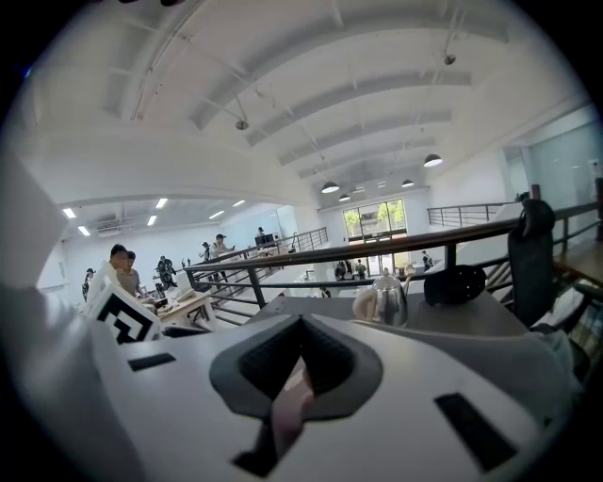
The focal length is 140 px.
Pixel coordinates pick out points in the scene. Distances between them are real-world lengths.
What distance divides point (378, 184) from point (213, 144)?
6.275 meters

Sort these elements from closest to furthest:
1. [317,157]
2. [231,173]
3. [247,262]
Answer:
1. [247,262]
2. [231,173]
3. [317,157]

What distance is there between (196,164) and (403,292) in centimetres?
321.2

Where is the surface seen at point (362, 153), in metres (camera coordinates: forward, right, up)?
(4.491, 2.192, 3.292)

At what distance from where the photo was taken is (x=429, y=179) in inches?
184.30

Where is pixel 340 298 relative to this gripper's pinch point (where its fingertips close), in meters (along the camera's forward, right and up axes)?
(0.679, 0.229, -0.273)

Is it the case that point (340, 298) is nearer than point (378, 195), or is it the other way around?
point (340, 298)

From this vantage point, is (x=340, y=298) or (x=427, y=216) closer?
(x=340, y=298)

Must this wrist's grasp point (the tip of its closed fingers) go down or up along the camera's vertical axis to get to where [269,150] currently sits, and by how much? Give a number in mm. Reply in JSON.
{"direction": "up", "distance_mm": 2878}

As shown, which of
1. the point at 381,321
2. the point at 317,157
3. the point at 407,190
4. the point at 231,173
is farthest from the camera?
the point at 407,190

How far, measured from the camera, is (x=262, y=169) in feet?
12.214

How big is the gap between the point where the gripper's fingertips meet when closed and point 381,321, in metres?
0.487

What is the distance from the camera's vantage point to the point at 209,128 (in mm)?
2054

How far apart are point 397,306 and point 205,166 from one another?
10.754 feet

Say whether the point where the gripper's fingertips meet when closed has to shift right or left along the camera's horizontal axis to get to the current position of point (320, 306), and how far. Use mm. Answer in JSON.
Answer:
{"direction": "right", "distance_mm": 108}

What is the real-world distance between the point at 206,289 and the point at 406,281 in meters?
2.835

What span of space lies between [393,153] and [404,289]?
6.435 m

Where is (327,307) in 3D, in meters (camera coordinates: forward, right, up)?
(0.721, 0.134, -0.345)

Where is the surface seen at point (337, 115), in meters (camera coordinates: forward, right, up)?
(2.760, 0.872, 3.179)

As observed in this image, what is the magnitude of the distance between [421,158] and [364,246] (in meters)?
6.979

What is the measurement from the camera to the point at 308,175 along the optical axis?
5.578m

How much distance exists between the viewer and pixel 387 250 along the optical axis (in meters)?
0.696

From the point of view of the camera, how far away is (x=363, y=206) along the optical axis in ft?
20.649

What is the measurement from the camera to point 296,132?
3.241 m

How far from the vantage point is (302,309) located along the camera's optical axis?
2.455 ft

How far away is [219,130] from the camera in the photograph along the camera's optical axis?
2240 mm

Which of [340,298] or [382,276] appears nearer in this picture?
[382,276]
